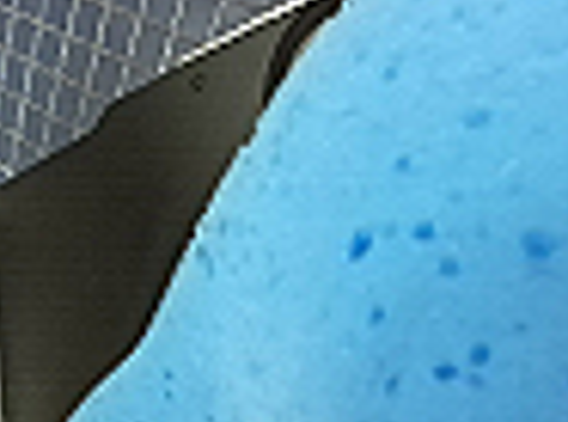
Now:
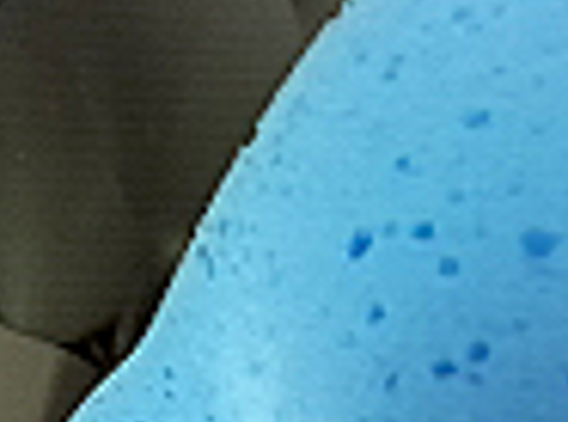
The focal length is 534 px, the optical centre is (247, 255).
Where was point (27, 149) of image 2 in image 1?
[59, 291]
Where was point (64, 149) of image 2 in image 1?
[92, 300]
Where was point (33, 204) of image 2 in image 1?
[57, 340]
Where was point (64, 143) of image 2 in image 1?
[93, 294]
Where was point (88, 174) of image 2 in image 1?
[111, 327]
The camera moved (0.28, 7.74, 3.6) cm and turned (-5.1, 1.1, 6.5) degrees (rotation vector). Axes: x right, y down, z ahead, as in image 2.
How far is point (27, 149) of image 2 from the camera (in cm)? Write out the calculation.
Match in image 1: (59, 291)
Lens distortion: small
Without the rotation = (59, 291) rotated by (5.1, -1.1, -6.5) degrees = (51, 265)
Shift in y = 265 - 149 = 116 px
Pixels from centre = 265 - 255 = 10 px
Depth = (focal length * move down - pixels from centre * move ahead) / shift = (534 * 7.74 - 10 * 3.6) / 116 = (4133.16 - 36) / 116 = 4097.16 / 116 = 35.3 cm
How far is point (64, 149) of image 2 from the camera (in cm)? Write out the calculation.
Match in image 1: (92, 300)
Lens distortion: small
Without the rotation = (92, 300) rotated by (5.1, -1.1, -6.5) degrees = (85, 270)
Shift in y = 270 - 149 = 121 px
Pixels from centre = 270 - 255 = 15 px
Depth = (focal length * move down - pixels from centre * move ahead) / shift = (534 * 7.74 - 15 * 3.6) / 121 = (4133.16 - 54) / 121 = 4079.16 / 121 = 33.7 cm
